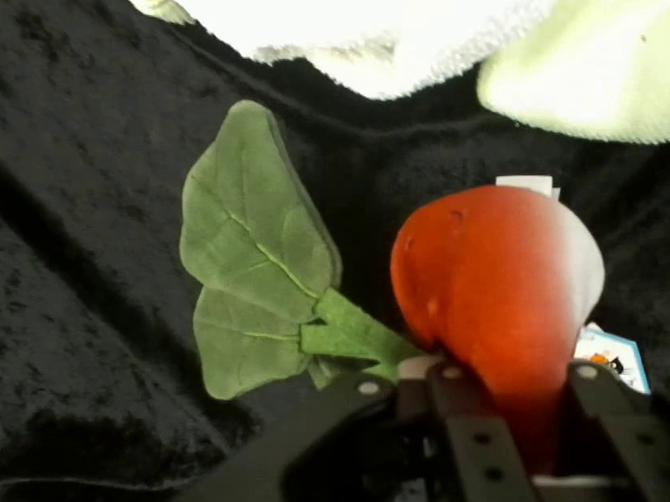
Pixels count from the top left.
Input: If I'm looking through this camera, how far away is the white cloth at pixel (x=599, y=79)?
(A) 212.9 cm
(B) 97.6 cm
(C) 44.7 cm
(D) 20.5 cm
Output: (D) 20.5 cm
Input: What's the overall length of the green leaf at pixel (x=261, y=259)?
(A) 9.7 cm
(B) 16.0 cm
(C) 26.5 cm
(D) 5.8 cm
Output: (A) 9.7 cm
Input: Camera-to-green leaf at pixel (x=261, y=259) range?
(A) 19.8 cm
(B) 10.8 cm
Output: (A) 19.8 cm
